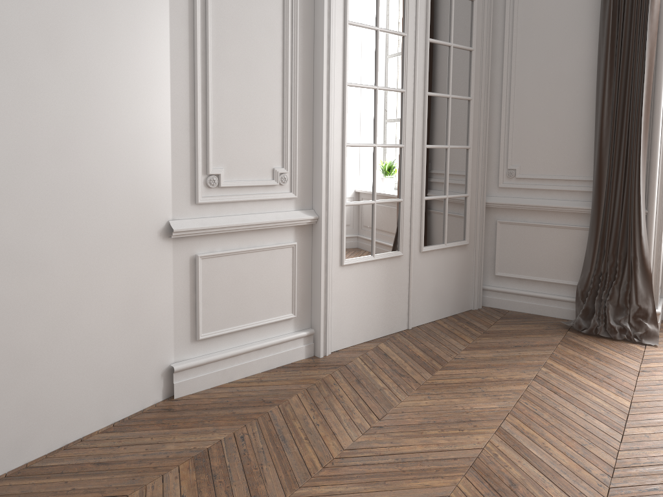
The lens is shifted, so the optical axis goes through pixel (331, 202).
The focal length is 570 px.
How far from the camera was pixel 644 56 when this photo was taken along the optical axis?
353 cm

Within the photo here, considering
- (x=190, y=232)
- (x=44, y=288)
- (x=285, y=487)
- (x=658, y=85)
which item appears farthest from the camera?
(x=658, y=85)

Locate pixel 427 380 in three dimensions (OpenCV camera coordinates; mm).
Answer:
(481, 892, 2865)

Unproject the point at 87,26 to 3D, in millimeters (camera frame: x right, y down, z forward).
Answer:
(-924, -664, 2169)

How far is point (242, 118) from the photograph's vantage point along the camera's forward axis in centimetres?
279

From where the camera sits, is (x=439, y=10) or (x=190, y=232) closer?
(x=190, y=232)

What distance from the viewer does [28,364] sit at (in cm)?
205

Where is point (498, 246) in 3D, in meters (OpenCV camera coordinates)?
(1.21, 0.32, 4.17)

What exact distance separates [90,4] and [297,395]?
74.2 inches

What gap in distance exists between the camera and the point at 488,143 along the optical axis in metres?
4.17

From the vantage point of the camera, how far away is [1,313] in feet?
6.43

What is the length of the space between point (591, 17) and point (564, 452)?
2.79 m

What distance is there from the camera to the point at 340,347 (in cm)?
328

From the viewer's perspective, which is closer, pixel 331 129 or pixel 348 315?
pixel 331 129

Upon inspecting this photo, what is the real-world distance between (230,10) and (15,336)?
166 cm

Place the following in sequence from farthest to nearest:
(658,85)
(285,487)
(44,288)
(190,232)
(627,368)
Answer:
(658,85)
(627,368)
(190,232)
(44,288)
(285,487)

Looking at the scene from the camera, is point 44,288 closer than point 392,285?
Yes

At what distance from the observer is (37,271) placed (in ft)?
6.75

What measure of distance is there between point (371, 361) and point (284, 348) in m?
0.48

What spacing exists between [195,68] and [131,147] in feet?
1.60

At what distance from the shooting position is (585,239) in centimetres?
386

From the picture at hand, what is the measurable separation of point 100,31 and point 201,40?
19.7 inches

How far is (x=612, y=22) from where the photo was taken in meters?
3.63
